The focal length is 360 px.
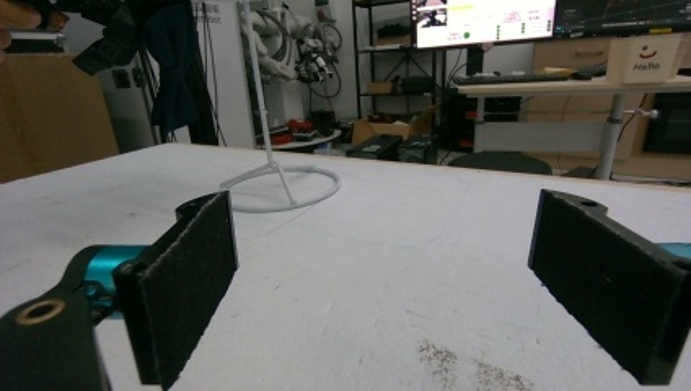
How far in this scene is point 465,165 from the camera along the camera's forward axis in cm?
116.3

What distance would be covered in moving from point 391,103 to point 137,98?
200.8 centimetres

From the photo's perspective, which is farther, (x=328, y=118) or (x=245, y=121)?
(x=328, y=118)

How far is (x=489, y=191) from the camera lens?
0.36m

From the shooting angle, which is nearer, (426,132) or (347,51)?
(426,132)

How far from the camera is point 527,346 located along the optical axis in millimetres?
171

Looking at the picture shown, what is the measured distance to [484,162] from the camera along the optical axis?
1181 millimetres

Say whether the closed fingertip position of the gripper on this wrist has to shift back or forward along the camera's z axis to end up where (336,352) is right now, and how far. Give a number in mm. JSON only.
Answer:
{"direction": "forward", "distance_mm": 62}

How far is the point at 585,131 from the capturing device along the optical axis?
1.65 m

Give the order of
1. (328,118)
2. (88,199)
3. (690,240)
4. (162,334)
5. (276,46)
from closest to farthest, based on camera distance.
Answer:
(162,334) < (690,240) < (88,199) < (276,46) < (328,118)

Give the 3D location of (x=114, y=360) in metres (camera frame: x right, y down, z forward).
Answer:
(-0.116, 0.084, 0.177)

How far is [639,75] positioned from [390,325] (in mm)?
1424

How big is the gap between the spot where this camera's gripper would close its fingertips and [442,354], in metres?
0.10

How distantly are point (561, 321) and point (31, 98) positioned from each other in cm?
167.5

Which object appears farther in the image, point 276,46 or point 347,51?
point 347,51

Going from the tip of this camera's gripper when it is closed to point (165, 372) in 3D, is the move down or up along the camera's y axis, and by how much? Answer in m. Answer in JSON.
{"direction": "down", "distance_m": 0.027}

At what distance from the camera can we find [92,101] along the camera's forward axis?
1.45m

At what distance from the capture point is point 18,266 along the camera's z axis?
0.897ft

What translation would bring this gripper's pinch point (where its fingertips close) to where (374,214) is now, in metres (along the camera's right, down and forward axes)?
(0.018, 0.011, 0.212)

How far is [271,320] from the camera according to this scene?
0.20 m

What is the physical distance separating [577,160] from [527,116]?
41.9 cm

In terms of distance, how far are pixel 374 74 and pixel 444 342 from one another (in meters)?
3.22

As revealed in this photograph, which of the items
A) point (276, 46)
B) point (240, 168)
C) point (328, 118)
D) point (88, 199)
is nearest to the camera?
point (88, 199)

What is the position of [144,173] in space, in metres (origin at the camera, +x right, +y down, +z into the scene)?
(-0.286, -0.031, 0.503)

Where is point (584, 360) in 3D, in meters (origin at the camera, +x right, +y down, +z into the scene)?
(0.109, 0.076, 0.161)

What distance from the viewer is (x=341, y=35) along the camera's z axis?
10.224ft

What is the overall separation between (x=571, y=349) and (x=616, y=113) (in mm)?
1810
